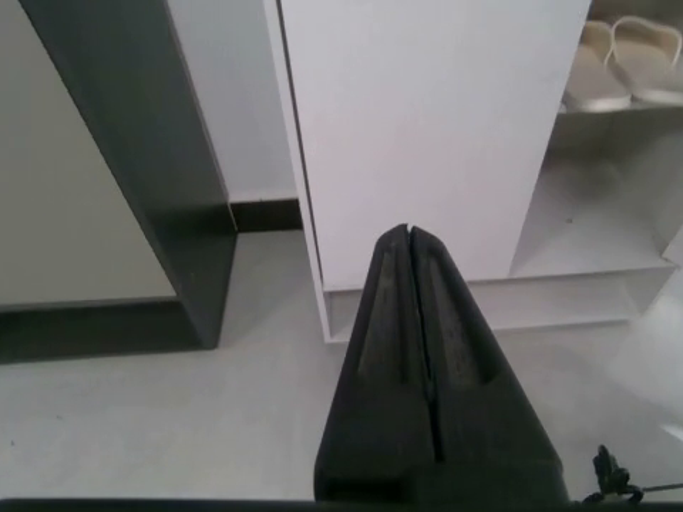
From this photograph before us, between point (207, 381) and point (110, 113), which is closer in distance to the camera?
point (110, 113)

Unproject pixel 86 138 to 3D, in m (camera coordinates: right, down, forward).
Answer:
(-0.230, -0.106, 0.435)

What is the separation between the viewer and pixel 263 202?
83.2 cm

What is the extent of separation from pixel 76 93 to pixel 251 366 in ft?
1.375

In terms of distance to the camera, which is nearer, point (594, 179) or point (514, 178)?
point (514, 178)

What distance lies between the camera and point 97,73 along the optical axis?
1.432 ft

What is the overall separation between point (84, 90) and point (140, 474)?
453 millimetres

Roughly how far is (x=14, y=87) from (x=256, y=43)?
31.7cm

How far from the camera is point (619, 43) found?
1.686 feet

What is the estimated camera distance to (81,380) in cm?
68.4

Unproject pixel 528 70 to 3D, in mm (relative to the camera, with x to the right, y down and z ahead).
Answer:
(161, -159, 389)

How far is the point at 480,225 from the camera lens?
52.3cm

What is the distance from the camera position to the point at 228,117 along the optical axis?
0.712m

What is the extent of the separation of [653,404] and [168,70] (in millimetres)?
780

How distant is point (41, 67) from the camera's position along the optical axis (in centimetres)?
38.7

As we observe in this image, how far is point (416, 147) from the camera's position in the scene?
1.463 feet

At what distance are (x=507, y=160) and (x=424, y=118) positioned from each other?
10.0 cm

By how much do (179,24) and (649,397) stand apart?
0.806 m

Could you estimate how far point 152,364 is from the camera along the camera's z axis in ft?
2.275

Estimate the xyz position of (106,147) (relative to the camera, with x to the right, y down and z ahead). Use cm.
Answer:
(-21.7, -10.1, 44.5)
